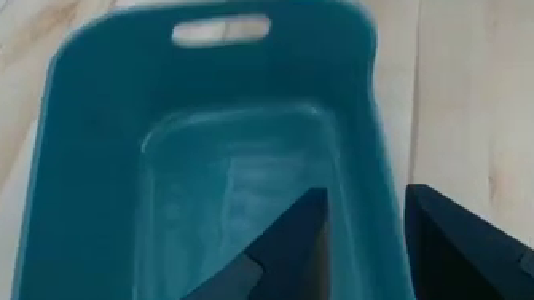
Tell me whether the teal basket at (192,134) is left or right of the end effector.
Left.
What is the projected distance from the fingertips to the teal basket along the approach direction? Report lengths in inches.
7.0 inches or so.
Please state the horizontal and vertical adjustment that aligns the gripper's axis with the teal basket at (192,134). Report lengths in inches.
The gripper should go 3.3 inches left and 2.1 inches down.
